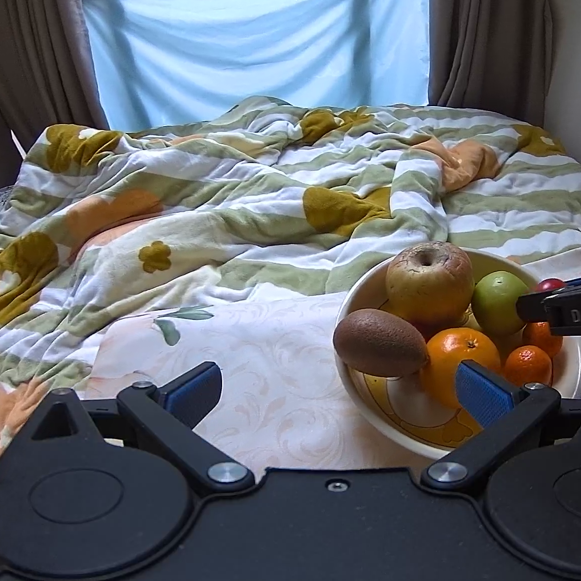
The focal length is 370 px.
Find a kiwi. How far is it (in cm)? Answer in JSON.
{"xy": [375, 342], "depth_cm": 22.3}
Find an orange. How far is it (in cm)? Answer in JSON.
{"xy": [450, 347], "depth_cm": 23.2}
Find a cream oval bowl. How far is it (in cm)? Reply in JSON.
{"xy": [394, 406], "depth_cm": 25.2}
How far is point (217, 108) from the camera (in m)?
1.27
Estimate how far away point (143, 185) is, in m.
0.72
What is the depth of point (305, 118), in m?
1.02
